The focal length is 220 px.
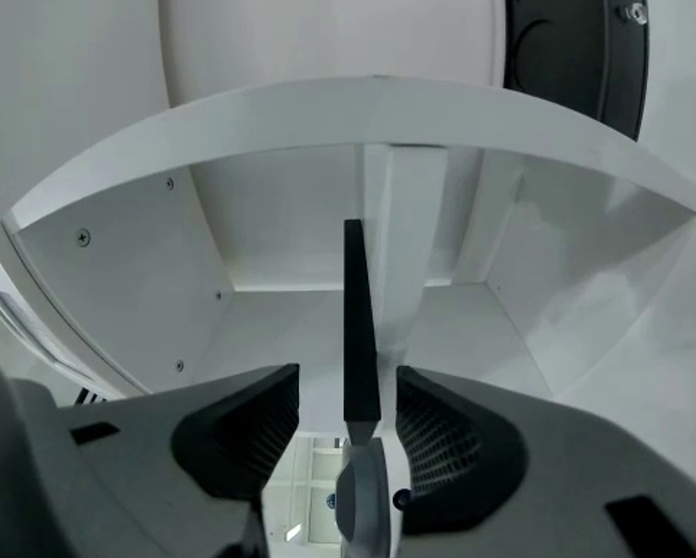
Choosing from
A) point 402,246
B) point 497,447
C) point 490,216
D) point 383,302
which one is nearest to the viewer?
point 497,447

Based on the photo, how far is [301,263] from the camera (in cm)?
35.4

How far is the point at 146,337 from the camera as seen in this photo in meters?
0.177

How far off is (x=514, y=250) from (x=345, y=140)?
0.347 m

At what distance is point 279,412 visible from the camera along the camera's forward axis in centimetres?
8.1

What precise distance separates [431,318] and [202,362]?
33.6 cm

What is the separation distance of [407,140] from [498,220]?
13.37 inches

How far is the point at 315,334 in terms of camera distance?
305 millimetres

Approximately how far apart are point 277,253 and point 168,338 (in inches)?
7.79

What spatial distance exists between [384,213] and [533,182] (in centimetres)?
30.7

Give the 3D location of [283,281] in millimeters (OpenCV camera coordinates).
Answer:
(-113, 4, 376)

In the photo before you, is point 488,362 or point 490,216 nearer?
point 488,362

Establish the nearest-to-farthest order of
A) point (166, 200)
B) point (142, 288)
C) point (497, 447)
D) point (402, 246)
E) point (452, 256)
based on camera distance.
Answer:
point (497, 447) → point (402, 246) → point (142, 288) → point (166, 200) → point (452, 256)

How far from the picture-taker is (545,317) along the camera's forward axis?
0.761 ft

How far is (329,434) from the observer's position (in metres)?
0.208

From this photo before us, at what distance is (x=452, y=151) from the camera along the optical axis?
0.805 ft

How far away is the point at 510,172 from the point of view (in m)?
0.246

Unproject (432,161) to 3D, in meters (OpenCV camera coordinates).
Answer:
(0.021, -0.029, 0.048)

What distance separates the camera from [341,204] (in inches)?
11.43

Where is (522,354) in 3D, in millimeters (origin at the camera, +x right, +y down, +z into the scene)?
(246, 110, 257)

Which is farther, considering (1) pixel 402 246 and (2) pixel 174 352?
(2) pixel 174 352

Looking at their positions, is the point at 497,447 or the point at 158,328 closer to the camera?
the point at 497,447

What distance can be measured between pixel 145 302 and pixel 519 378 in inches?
17.75
